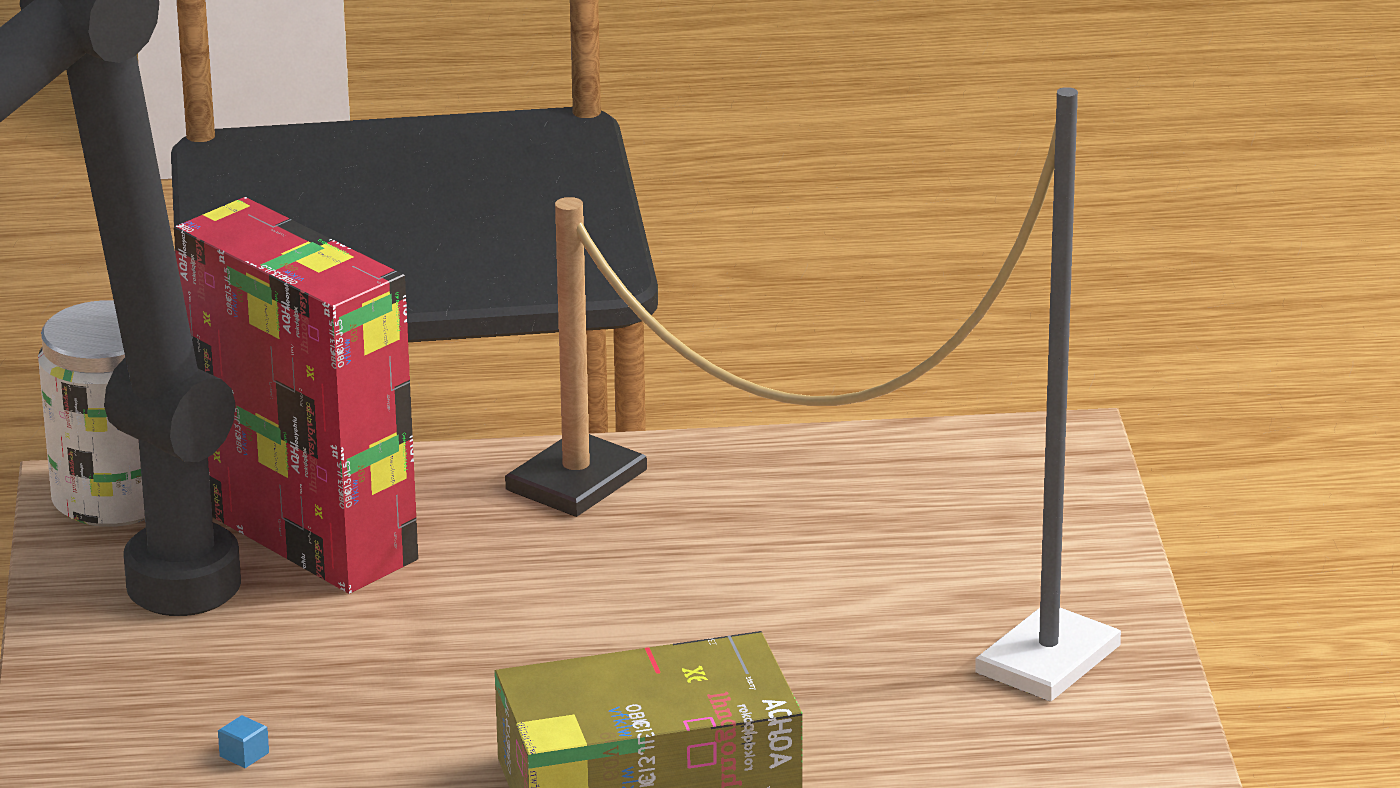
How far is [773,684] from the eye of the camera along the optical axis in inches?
110.14

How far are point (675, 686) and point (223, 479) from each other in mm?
441

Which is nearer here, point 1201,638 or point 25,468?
point 25,468

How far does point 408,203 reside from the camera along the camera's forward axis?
426.9cm

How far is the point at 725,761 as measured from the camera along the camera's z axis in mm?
2773

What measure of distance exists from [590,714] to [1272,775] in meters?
1.590

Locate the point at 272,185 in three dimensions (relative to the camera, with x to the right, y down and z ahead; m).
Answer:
(-0.410, -0.200, 4.304)

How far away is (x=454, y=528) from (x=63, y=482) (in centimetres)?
27.1

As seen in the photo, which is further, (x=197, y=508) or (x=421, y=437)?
(x=421, y=437)

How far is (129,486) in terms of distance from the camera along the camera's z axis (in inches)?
121.40

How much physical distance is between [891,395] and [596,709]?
2.123 m

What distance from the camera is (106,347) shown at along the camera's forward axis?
9.985ft

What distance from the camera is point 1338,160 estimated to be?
535.6cm

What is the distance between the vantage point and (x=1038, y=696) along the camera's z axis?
2902mm

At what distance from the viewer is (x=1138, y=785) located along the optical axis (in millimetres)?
2817

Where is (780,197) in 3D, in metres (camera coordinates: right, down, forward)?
(0.095, -0.231, 5.286)

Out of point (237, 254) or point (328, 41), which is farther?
point (328, 41)
